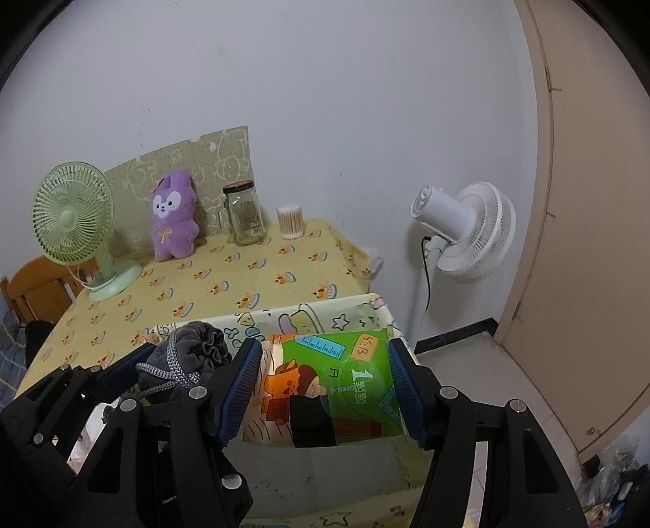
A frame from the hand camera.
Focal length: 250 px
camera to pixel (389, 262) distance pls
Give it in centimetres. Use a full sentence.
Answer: The estimated depth of pixel (389, 262) from the camera is 79.1 cm.
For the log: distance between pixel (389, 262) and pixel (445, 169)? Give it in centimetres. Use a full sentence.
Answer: A straight line from pixel (389, 262) to pixel (445, 169) would be 35.3 cm long.
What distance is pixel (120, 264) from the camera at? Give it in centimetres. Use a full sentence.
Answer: Pixel (120, 264) sits 49.9 cm from the camera.
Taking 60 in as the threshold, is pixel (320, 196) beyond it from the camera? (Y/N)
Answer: N
